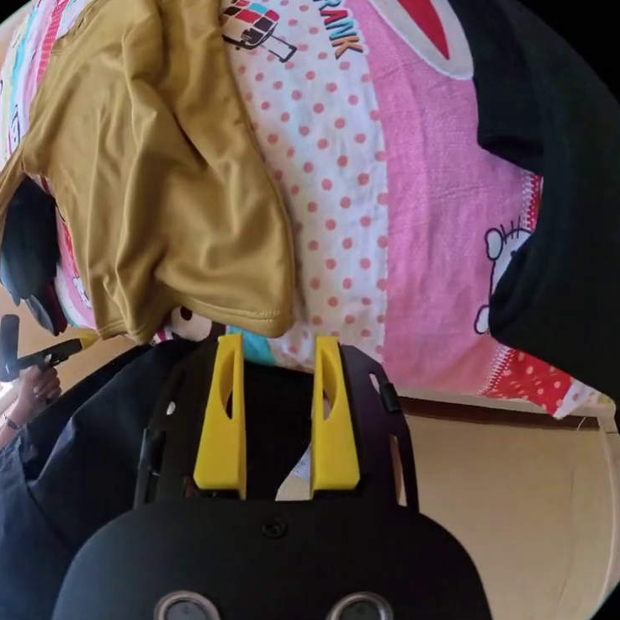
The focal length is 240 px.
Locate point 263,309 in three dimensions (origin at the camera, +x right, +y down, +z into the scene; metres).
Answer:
(-0.038, -0.001, 0.191)

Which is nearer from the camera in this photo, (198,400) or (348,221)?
(198,400)

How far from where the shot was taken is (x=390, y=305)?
178mm

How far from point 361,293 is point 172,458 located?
16.2 centimetres

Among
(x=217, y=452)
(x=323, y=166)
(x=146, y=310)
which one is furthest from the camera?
(x=146, y=310)

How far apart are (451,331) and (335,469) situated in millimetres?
153

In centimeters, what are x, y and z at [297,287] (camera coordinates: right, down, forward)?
(-1.0, -1.9, 19.8)

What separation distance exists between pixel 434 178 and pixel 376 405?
0.457ft

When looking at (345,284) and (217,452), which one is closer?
(217,452)

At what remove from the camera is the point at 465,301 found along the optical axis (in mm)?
153

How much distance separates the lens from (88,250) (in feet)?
0.711

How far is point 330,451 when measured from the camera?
0.063 metres

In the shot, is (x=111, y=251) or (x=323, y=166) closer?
(x=323, y=166)

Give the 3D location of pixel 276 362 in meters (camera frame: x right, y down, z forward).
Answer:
(-0.034, 0.053, 0.233)

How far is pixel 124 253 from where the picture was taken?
0.597ft

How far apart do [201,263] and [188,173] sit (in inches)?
3.24

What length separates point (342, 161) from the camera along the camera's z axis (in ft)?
0.479

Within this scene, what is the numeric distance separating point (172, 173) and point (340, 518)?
245mm

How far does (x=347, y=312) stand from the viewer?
0.192 m

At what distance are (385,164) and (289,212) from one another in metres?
0.078

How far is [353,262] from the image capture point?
173mm

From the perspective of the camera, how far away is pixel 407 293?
169mm

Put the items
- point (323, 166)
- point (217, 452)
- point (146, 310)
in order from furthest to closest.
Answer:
point (146, 310) > point (323, 166) > point (217, 452)
